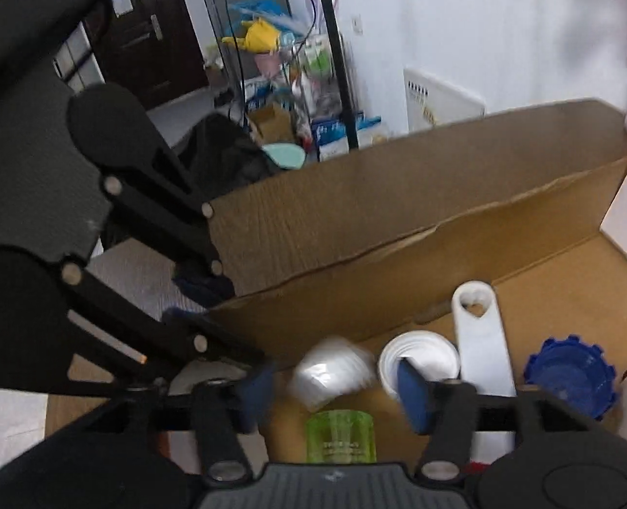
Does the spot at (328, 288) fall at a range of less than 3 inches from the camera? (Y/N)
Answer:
N.
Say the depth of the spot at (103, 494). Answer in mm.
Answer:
Approx. 42 millimetres.
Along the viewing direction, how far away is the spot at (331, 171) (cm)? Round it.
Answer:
Approx. 37 centimetres.
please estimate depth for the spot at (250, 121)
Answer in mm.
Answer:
Approx. 2025 millimetres.
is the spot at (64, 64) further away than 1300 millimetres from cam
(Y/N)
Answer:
Y.
